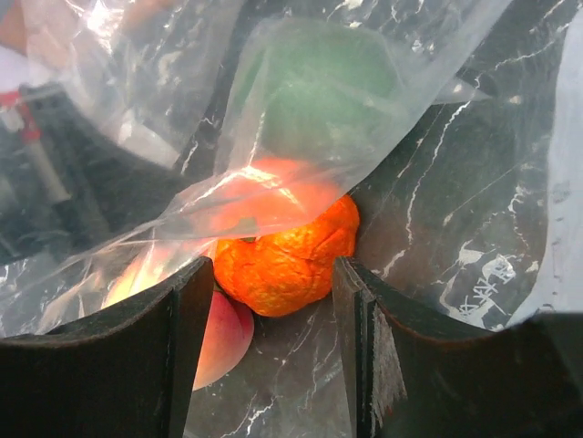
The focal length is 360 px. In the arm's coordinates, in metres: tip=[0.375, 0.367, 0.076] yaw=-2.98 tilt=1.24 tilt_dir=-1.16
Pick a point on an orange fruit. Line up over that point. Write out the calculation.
Orange fruit: at (287, 260)
Where the gripper would land: (300, 268)
Error right in the image ≈ -0.004 m
Error up in the image ≈ 0.004 m
Image right, in the arm's axes = (cos(yaw), sin(yaw)) = (cos(-2.98), sin(-2.98)) = (-0.987, -0.161)
Image up, in the arm's axes = (-sin(yaw), cos(yaw)) = (0.161, -0.987)
Move = error right × image right + error up × image up = -0.004 × (-0.987, -0.161) + 0.004 × (0.161, -0.987) = (0.005, -0.003) m
New position = tip + move = (0.375, 0.367) + (0.005, -0.003) = (0.380, 0.364) m
Length of the move = √(0.005² + (-0.003)²) = 0.006 m
Lined up before moving (within 0.02 m)? 0.006 < 0.02, so yes
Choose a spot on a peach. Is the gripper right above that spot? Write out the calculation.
Peach: at (219, 333)
Where the gripper would land: (300, 268)
Error right in the image ≈ -0.043 m
Error up in the image ≈ -0.028 m
Image right, in the arm's axes = (cos(yaw), sin(yaw)) = (cos(-2.98), sin(-2.98)) = (-0.987, -0.161)
Image up, in the arm's axes = (-sin(yaw), cos(yaw)) = (0.161, -0.987)
Move = error right × image right + error up × image up = -0.043 × (-0.987, -0.161) + (-0.028) × (0.161, -0.987) = (0.038, 0.035) m
New position = tip + move = (0.375, 0.367) + (0.038, 0.035) = (0.413, 0.402) m
Length of the move = √(0.038² + 0.035²) = 0.052 m
Lined up (within 0.02 m)? 0.052 ≥ 0.02, so no
